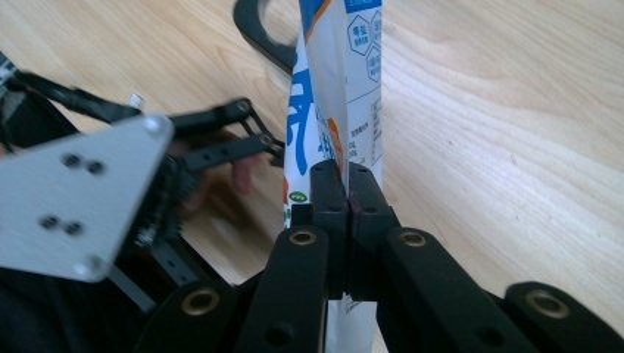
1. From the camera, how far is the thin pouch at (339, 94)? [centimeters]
8.7 cm
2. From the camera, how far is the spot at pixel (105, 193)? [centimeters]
12.5 cm
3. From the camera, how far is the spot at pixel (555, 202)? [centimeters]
23.1 cm
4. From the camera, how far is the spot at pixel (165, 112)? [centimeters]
28.2 cm
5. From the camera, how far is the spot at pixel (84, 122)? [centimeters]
29.3 cm
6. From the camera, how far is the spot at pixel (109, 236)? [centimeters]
12.5 cm
